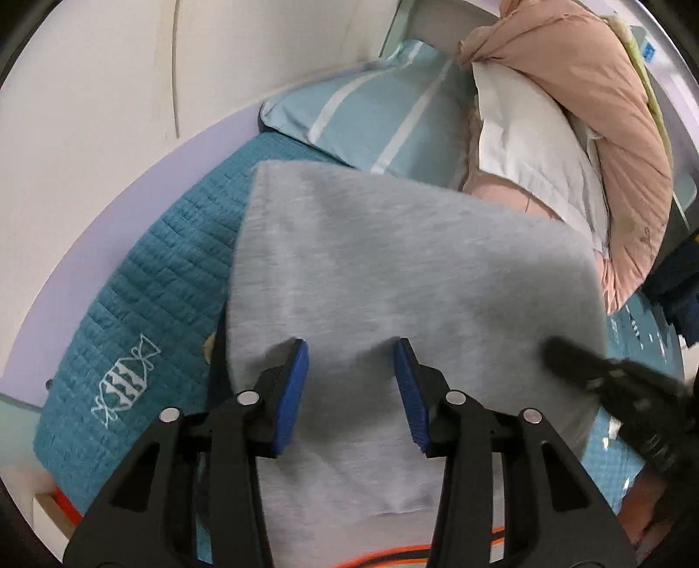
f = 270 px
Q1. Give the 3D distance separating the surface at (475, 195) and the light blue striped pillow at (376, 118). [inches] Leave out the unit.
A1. 7.1

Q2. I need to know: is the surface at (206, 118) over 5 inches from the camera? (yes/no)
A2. yes

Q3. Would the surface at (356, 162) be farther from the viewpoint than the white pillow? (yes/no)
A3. yes

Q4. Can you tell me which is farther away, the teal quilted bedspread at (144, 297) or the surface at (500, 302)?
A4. teal quilted bedspread at (144, 297)

